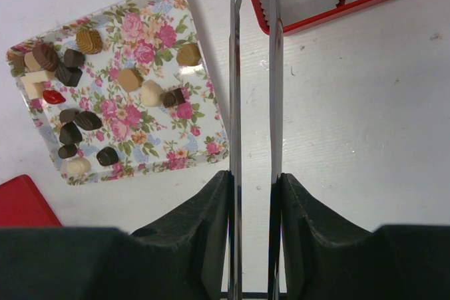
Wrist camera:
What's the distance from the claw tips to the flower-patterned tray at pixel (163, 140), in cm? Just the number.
27.9

